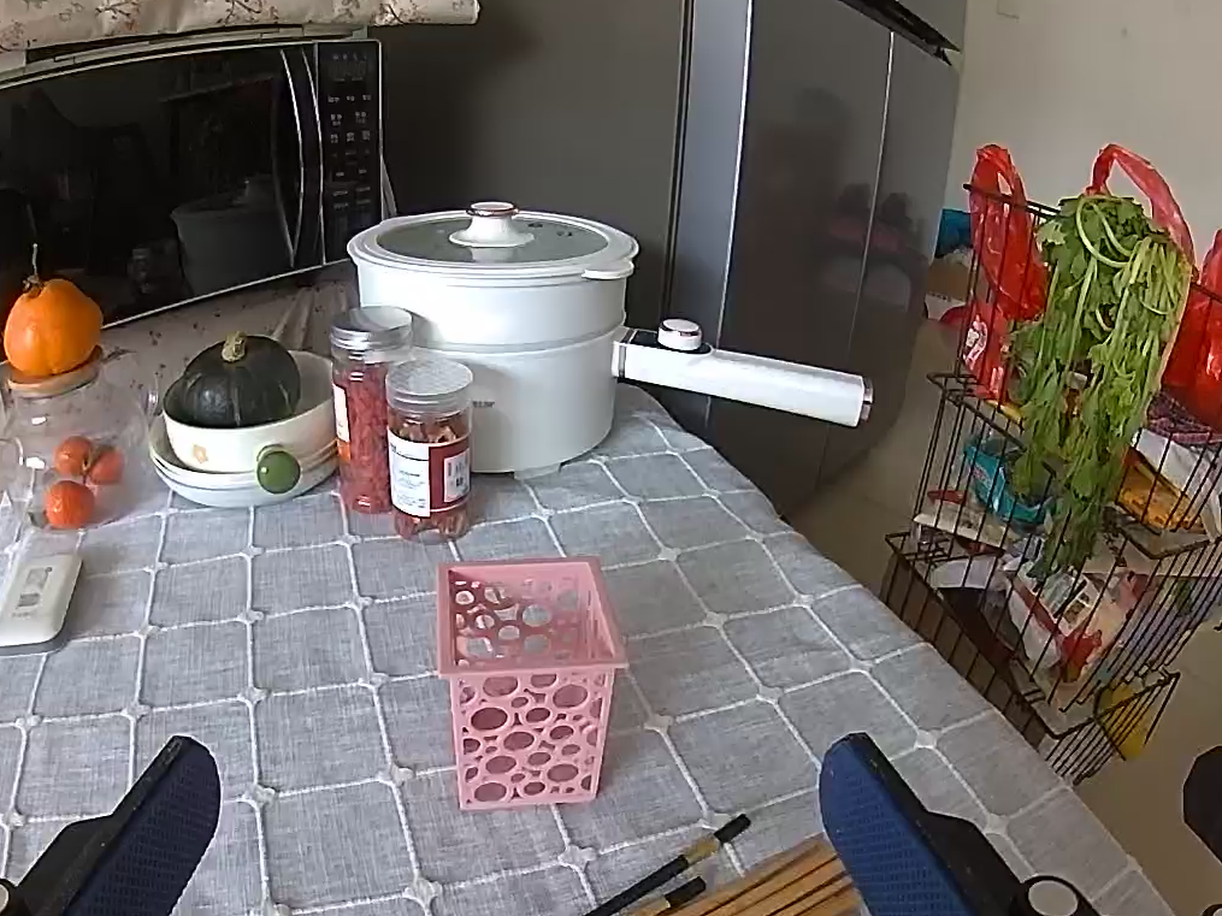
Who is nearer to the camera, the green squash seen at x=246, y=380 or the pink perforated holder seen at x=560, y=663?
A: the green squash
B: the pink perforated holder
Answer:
B: the pink perforated holder
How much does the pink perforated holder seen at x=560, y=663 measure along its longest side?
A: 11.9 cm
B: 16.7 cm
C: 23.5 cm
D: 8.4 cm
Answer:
A: 11.9 cm
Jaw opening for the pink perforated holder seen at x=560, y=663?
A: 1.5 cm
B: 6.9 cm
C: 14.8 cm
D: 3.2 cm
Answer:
B: 6.9 cm
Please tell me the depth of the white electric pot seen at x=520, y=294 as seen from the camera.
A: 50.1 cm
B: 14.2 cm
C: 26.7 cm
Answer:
A: 50.1 cm
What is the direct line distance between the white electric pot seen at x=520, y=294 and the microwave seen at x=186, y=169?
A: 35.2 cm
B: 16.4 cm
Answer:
A: 35.2 cm
